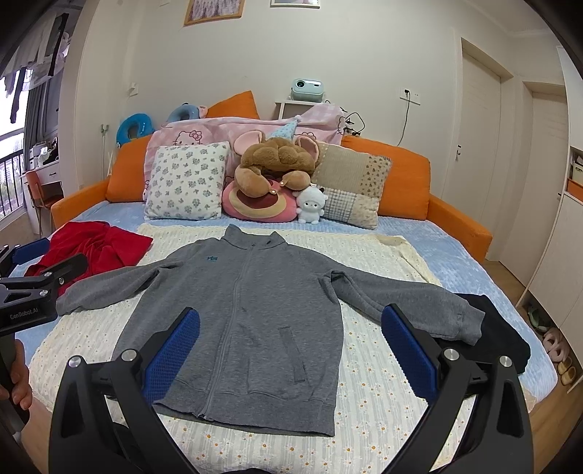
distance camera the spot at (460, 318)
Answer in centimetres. 32.8 cm from the camera.
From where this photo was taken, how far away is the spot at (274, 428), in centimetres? The camera is 23.5 cm from the spot at (274, 428).
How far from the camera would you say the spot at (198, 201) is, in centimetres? Roughly 89.9 cm from the viewpoint.
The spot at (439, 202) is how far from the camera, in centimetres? It's about 105.7 cm away.
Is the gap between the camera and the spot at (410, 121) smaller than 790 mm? No
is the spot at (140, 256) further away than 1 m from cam No
